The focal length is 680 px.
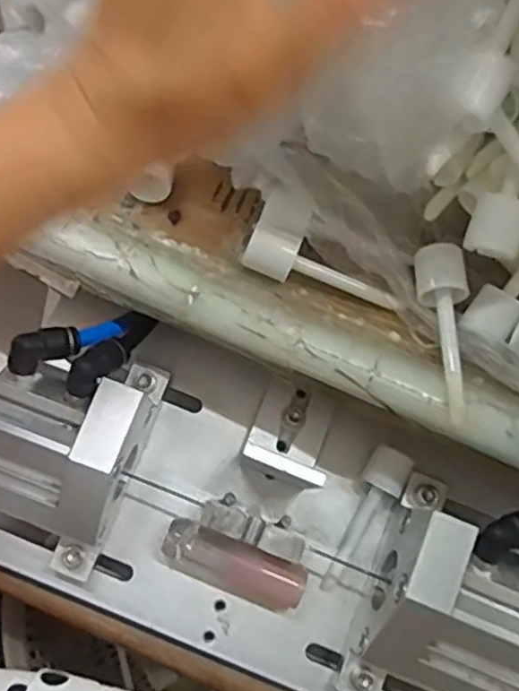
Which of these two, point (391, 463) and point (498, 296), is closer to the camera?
point (498, 296)

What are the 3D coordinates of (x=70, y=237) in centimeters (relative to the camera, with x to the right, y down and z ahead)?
(-8.3, -4.7, 29.2)

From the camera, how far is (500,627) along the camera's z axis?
0.912 ft

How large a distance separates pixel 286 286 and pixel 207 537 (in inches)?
5.11

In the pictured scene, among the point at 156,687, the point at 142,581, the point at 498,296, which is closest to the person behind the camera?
the point at 498,296

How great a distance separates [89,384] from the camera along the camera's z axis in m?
0.285

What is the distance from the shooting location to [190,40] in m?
0.163

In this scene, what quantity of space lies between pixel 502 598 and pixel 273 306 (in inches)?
6.05

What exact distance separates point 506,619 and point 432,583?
0.036 m

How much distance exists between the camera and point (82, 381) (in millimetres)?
285

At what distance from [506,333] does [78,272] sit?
0.598 ft

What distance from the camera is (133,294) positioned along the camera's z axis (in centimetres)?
29.0

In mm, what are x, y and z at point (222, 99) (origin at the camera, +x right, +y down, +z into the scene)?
(-10, -62, 172)

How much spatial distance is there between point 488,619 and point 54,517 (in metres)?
0.187

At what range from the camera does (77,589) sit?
32.7cm

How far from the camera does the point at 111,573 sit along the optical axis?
1.081 ft

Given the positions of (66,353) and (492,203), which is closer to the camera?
(492,203)

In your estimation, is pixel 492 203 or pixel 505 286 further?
pixel 505 286

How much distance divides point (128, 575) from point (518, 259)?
0.232 meters

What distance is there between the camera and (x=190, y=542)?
326mm

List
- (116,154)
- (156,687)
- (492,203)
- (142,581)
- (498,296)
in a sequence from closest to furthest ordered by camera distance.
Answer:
1. (116,154)
2. (492,203)
3. (498,296)
4. (142,581)
5. (156,687)

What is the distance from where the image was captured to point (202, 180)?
1.049 feet

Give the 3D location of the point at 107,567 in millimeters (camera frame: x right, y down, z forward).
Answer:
(-75, 109, 329)
